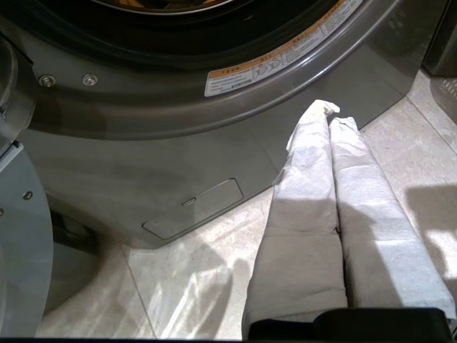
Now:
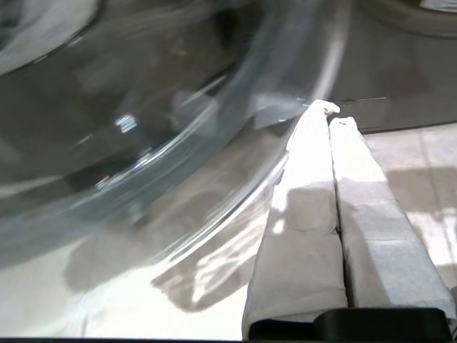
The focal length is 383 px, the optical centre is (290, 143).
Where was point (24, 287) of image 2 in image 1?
out of view
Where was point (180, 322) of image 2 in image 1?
out of view
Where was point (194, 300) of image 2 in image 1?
out of view
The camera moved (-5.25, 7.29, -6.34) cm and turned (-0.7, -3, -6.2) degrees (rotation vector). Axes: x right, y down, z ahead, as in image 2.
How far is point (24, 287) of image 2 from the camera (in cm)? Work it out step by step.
Same point in image 1: out of view, so can't triangulate
Depth by eye ~ 67.4 cm
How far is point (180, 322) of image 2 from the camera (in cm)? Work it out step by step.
Same point in image 1: out of view, so can't triangulate
Depth by eye ~ 63.7 cm
